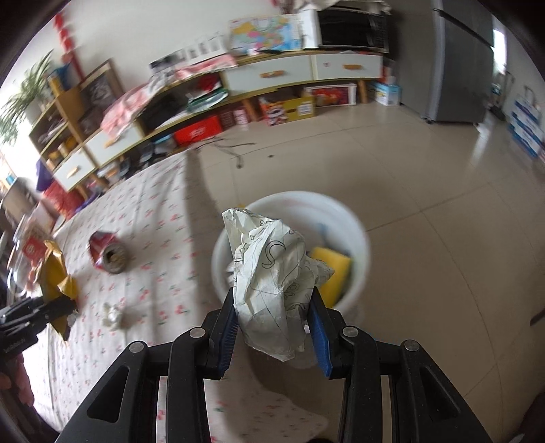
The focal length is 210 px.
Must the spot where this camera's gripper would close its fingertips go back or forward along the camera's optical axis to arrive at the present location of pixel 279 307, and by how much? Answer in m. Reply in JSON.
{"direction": "back", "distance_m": 0.036}

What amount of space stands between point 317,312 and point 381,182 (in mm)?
743

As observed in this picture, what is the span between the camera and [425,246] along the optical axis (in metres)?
0.52

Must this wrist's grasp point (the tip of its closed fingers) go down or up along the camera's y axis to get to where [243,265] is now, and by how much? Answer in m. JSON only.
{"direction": "up", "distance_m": 0.024}

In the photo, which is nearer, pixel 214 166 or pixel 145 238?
pixel 145 238

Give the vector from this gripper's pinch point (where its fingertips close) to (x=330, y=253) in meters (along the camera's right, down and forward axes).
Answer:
(0.078, -0.017, 0.155)

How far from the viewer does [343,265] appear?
0.27 meters

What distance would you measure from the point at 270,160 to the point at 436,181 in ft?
2.36

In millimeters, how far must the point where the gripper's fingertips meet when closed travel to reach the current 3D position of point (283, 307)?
35

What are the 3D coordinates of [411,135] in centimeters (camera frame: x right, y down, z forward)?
(73.1, -55.3, 83.8)

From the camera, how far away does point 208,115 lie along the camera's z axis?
3.389 ft

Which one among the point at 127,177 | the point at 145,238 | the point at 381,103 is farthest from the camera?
the point at 381,103

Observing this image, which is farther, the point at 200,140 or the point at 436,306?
the point at 200,140

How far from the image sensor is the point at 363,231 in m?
0.23

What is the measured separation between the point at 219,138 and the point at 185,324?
1103 mm

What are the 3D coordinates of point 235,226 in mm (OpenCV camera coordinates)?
(-23, -8, 125)

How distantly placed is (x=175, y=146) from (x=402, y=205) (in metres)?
1.21

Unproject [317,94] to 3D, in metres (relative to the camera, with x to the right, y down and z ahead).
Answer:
(0.261, -0.874, 1.024)

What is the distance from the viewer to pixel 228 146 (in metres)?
0.99

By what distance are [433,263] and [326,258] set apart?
17.46 inches

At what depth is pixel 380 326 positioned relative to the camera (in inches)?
17.08

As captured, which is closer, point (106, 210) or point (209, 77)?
point (106, 210)

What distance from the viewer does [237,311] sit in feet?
0.32

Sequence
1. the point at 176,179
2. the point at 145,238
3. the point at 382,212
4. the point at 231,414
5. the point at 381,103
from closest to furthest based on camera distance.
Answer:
1. the point at 231,414
2. the point at 145,238
3. the point at 176,179
4. the point at 382,212
5. the point at 381,103

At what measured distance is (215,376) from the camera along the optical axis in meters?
0.06

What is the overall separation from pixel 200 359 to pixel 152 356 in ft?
0.07

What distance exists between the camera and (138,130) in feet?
2.86
